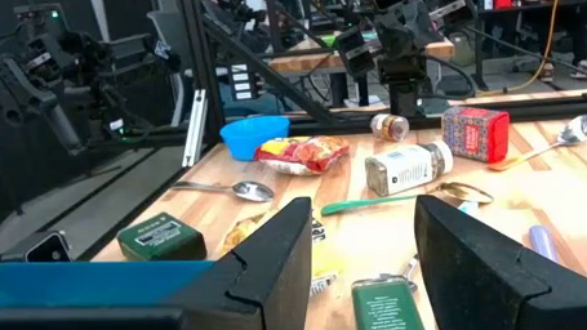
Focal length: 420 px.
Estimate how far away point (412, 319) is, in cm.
27.7
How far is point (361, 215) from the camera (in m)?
0.488
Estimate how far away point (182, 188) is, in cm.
62.2
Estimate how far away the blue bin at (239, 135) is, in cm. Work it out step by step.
Physical span ≈ 11.4 cm
Opposite edges: (229, 147), (286, 118)
Span in the image = sqrt((286 - 229)^2 + (147 - 118)^2) = 64 px
Distance from the camera = focal length * physical span / span in the image = 420 * 11.4 / 64 = 74.8 cm
